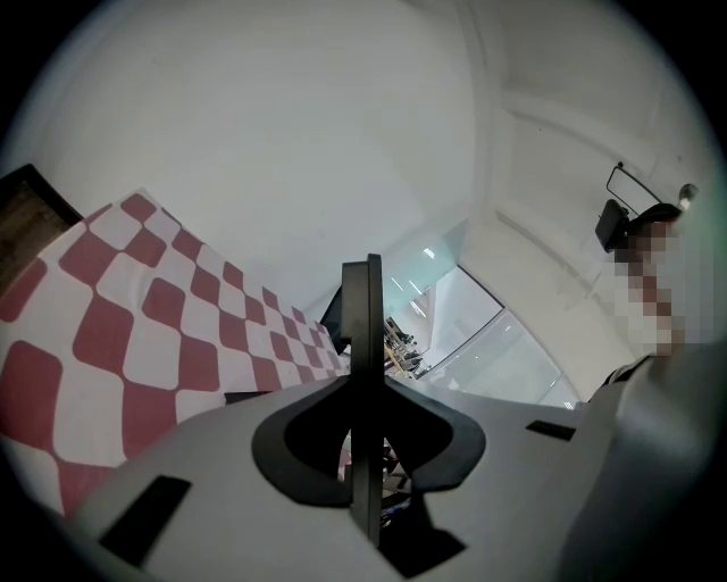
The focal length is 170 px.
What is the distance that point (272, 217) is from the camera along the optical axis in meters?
0.851

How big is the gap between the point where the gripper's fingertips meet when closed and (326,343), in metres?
0.616

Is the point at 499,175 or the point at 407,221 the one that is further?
the point at 499,175

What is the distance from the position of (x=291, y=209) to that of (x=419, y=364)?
295.9 cm

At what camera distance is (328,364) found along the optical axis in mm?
578

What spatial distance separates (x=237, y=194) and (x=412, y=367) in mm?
3106

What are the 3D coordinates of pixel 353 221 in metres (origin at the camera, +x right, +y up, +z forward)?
(-0.073, 0.489, 1.125)

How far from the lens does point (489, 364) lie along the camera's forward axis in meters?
1.675

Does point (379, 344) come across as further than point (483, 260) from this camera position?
No

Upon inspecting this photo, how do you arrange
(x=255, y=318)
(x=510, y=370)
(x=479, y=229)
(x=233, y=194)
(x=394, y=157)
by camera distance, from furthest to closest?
(x=479, y=229) → (x=510, y=370) → (x=394, y=157) → (x=233, y=194) → (x=255, y=318)

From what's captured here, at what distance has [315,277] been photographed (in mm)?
1305

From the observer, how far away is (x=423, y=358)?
9.278 feet

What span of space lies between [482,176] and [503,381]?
243.4 cm

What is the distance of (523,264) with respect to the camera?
1.911 metres

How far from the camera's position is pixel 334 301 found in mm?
1069

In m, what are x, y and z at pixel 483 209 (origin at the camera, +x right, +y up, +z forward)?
(1.720, 1.196, 2.052)

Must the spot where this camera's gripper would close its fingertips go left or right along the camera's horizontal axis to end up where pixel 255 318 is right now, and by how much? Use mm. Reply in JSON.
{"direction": "left", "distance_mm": 274}

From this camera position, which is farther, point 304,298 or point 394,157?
point 304,298

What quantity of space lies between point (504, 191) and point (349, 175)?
2.466 metres

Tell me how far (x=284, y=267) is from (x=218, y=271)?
811mm

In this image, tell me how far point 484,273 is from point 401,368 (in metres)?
1.946

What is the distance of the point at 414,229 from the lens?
142.8 cm

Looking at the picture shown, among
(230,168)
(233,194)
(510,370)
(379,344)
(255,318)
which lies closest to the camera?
(379,344)

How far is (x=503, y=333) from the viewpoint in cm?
174.3

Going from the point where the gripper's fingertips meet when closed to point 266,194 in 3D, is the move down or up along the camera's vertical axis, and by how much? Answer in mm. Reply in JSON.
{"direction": "up", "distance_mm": 561}

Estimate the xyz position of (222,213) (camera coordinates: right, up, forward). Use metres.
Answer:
(-0.735, 0.409, 0.689)

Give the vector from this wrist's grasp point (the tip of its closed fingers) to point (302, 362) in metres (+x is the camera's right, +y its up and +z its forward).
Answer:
(-0.180, -0.142, 0.334)
